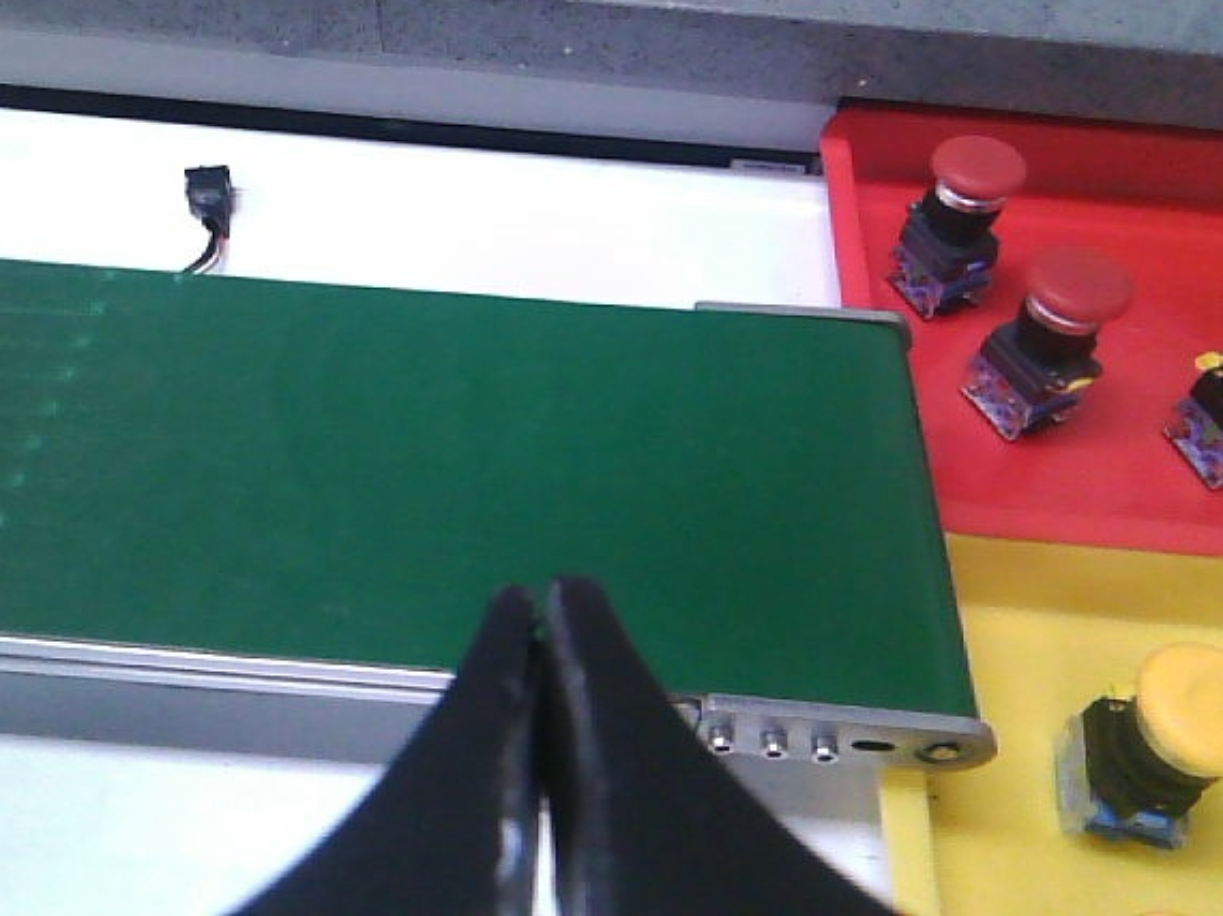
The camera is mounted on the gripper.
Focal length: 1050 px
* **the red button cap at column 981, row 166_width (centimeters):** 3.6
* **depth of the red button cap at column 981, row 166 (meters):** 0.431
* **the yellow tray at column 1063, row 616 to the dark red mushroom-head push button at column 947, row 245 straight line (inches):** 6.3
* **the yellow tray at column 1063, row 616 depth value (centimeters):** 38.3
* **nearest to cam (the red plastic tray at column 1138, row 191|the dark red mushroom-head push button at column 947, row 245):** dark red mushroom-head push button
